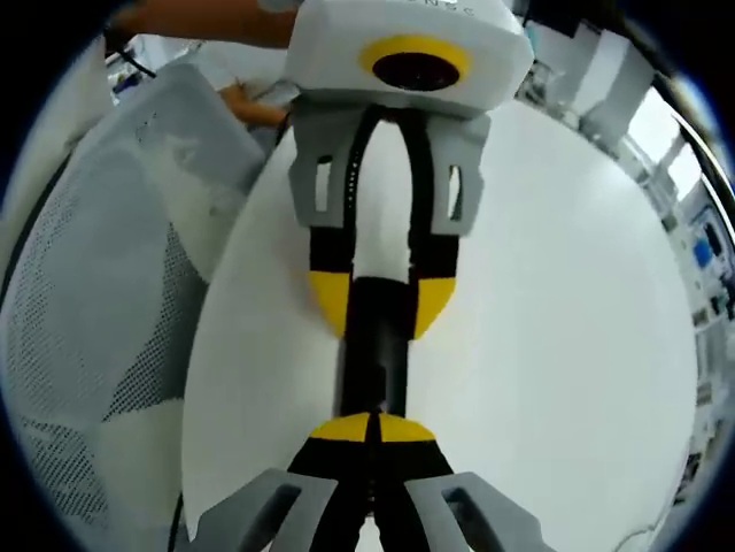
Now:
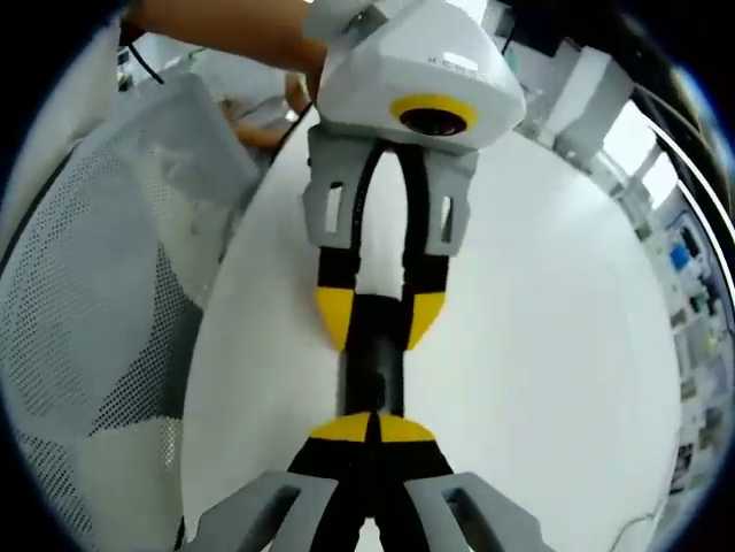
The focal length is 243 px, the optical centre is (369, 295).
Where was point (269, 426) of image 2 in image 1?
[266, 414]
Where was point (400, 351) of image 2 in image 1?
[404, 341]
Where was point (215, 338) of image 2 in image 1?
[216, 325]
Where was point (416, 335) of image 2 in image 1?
[423, 323]
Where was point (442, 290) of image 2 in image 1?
[452, 274]
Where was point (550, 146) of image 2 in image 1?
[575, 127]
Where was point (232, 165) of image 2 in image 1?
[236, 148]
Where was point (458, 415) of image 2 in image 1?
[464, 413]
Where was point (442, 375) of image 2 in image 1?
[449, 369]
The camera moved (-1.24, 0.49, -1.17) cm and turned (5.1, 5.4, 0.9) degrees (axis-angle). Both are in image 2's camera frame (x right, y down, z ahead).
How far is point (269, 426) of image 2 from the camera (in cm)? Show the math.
Same point in image 1: (266, 414)
Lens distortion: too large to triangulate
Depth ≈ 13.0 cm
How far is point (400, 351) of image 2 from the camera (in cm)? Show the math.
Same point in image 1: (404, 341)
Lens distortion: small
Corrected for the turn = (404, 341) rotated by (-5.1, -5.4, -0.9) degrees = (382, 363)
Shift in x = 382 − 400 = -18 px
Pixels from centre = 382 − 369 = 13 px
Depth = (focal length × move right − pixels from centre × move ahead) ÷ shift = (243 × (-1.24) − 13 × (-1.17)) ÷ (-18) = (-301.32 − (-15.21)) ÷ (-18) = -286.11 ÷ (-18) = 15.9 cm
